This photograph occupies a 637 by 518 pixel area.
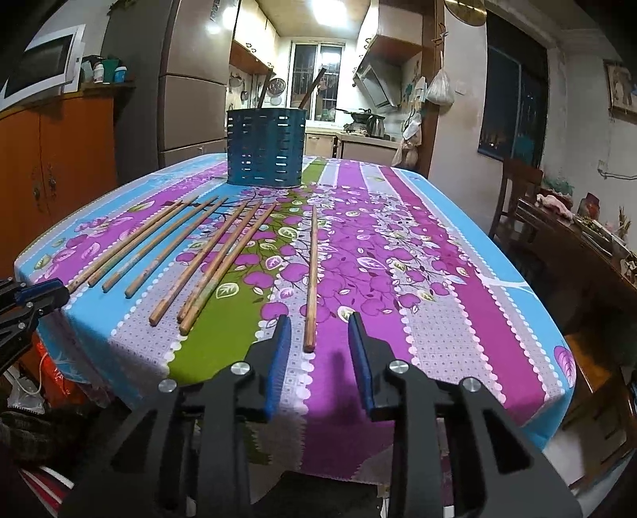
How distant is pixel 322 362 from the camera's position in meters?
0.13

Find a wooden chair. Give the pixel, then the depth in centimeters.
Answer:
[518,191], 137.2 centimeters

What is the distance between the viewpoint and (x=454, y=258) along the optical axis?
0.25 m

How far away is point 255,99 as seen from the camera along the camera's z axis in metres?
2.88

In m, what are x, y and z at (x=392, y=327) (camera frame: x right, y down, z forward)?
(0.049, 0.044, 0.158)

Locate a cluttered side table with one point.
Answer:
[577, 239]

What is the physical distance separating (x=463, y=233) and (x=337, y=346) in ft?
0.94

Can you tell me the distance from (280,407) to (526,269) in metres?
1.99

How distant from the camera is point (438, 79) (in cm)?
106.0

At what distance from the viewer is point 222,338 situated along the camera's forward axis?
0.14 m

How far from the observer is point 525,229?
33.81 inches

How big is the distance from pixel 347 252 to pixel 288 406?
163 mm

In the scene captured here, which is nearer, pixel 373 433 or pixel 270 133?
pixel 373 433

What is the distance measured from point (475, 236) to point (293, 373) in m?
0.33

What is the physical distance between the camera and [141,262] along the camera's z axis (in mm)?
192

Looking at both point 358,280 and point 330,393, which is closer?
point 330,393

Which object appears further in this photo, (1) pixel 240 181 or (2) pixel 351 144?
(2) pixel 351 144

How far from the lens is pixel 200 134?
3.333 ft

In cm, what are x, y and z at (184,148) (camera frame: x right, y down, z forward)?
(-63.7, -53.9, 92.5)

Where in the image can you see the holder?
[266,148]
